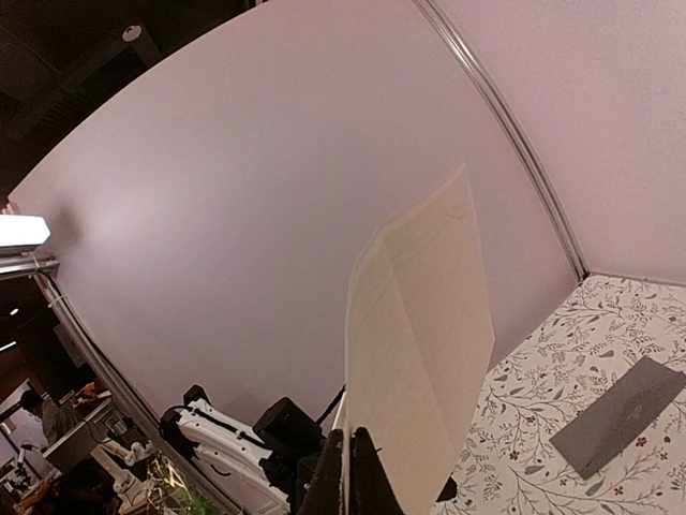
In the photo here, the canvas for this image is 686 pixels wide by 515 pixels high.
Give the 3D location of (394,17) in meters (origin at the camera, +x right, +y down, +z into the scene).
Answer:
(0.114, -0.533, 0.700)

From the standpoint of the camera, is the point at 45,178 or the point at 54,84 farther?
the point at 54,84

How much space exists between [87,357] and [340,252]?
1.892 ft

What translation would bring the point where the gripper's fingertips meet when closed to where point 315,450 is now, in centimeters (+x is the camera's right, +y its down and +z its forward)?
(-3.4, 16.9, 28.1)

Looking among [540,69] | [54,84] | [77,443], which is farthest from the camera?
[54,84]

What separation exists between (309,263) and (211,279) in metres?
0.191

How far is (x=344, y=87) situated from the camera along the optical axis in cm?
69.0

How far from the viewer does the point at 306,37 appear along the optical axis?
2.188ft

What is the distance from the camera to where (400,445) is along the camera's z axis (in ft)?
0.371

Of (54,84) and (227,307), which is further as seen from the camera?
(54,84)

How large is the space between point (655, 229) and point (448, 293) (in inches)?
26.93

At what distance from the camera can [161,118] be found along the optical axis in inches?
24.66

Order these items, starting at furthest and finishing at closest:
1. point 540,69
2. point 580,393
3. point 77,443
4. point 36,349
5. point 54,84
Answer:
1. point 54,84
2. point 77,443
3. point 36,349
4. point 540,69
5. point 580,393

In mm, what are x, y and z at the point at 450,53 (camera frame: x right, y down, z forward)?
(244, -463, 729)

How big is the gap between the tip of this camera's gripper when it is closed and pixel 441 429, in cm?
6.0

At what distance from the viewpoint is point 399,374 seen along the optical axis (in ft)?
0.368

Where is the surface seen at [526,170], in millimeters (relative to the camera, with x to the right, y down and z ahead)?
(433, -201, 779)

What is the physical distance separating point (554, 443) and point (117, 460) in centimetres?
133.0

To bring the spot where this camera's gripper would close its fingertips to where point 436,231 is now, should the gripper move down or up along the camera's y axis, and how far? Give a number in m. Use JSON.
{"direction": "up", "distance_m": 0.061}

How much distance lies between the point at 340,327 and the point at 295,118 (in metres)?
0.421

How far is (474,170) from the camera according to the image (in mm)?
754

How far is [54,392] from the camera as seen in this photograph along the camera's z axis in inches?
24.57

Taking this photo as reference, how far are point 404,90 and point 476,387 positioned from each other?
0.695m

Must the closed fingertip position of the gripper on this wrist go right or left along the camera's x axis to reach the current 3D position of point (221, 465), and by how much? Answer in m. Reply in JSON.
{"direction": "left", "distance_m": 0.207}

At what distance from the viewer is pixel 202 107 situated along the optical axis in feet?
2.101

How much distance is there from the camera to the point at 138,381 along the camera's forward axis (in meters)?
0.649

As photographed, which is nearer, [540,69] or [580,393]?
[580,393]
